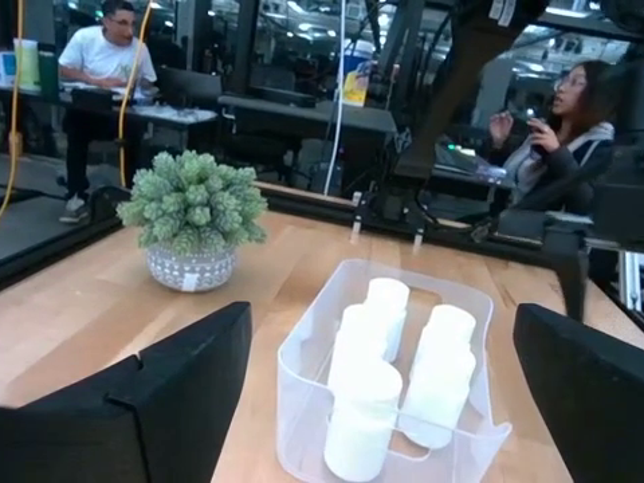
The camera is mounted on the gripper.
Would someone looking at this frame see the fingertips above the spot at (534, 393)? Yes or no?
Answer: yes
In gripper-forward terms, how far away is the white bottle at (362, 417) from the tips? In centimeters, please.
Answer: 10
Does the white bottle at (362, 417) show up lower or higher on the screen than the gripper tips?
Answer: lower
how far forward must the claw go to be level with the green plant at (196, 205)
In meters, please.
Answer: 0.30
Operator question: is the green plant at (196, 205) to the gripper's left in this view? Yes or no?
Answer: yes
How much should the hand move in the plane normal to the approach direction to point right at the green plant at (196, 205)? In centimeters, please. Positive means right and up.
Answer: -14, -5
